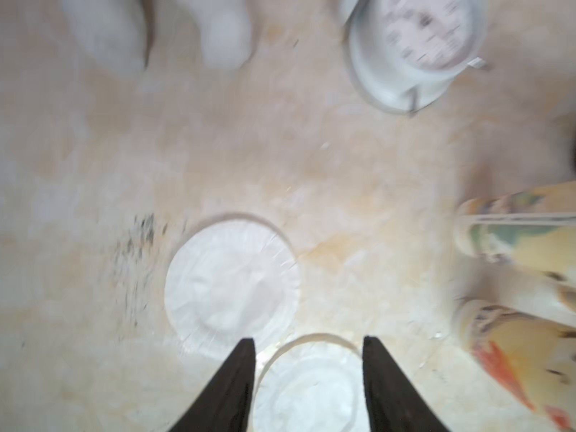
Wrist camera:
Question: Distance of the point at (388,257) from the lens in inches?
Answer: Along the camera's viewing axis, the point at (388,257) is 9.6 inches out.

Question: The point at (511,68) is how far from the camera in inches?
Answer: The camera depth at the point at (511,68) is 9.9 inches.

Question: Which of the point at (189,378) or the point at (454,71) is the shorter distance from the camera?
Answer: Measured from the camera, the closer of the point at (189,378) and the point at (454,71) is the point at (454,71).

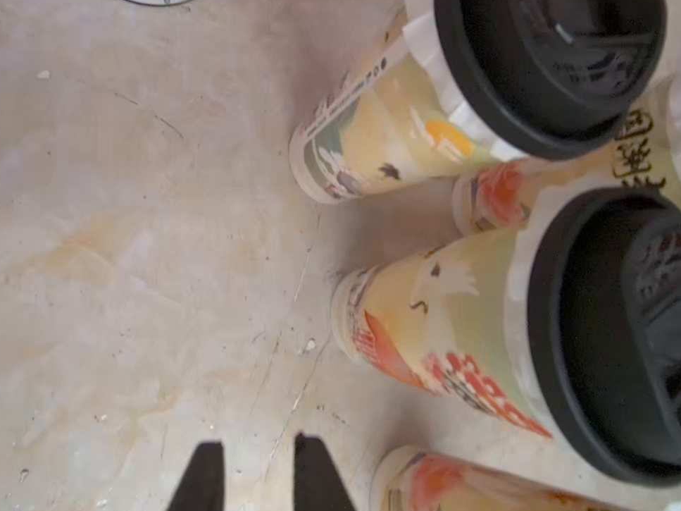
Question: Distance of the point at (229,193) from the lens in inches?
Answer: Along the camera's viewing axis, the point at (229,193) is 11.4 inches out.

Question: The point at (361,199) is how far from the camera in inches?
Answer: The camera depth at the point at (361,199) is 13.3 inches.

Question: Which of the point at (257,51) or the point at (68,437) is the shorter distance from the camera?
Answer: Measured from the camera, the closer of the point at (257,51) and the point at (68,437) is the point at (68,437).

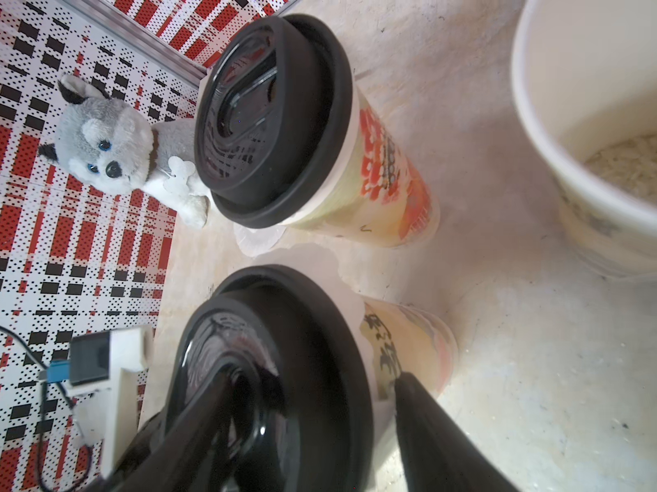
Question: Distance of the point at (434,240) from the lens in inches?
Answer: Along the camera's viewing axis, the point at (434,240) is 8.9 inches out.

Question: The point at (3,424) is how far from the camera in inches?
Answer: The camera depth at the point at (3,424) is 16.6 inches.

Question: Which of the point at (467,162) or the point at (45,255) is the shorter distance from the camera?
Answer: Measured from the camera, the closer of the point at (467,162) and the point at (45,255) is the point at (467,162).

